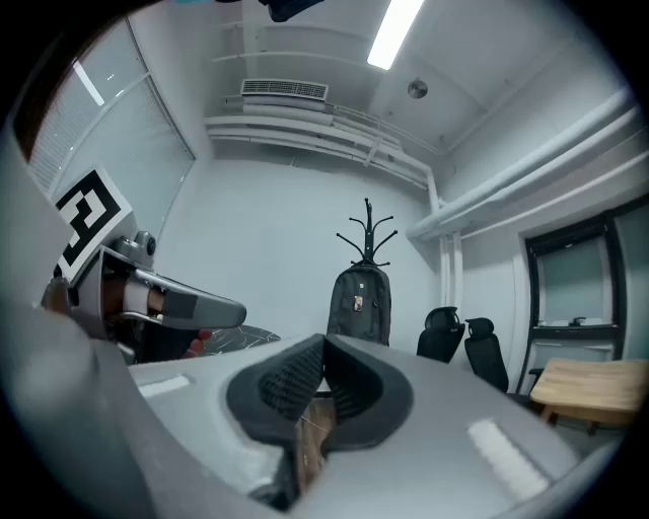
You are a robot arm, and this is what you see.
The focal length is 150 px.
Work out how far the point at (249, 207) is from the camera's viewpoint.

About 1.545 m.

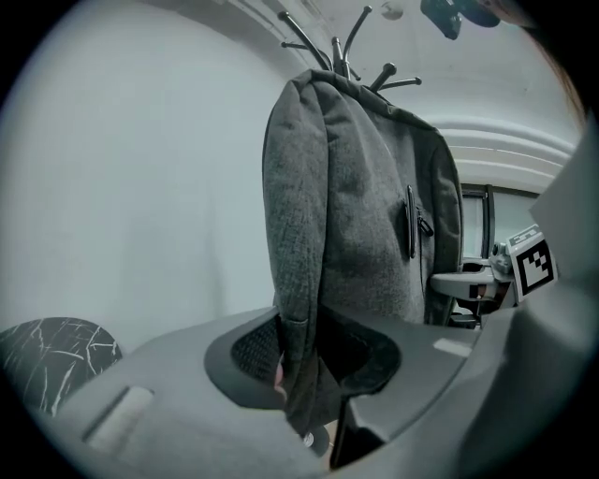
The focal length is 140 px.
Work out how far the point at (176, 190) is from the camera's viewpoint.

About 0.528 m.

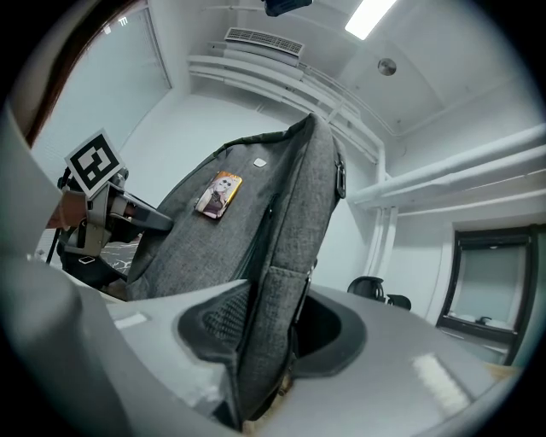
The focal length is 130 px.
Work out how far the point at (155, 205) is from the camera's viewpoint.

About 1.083 m.

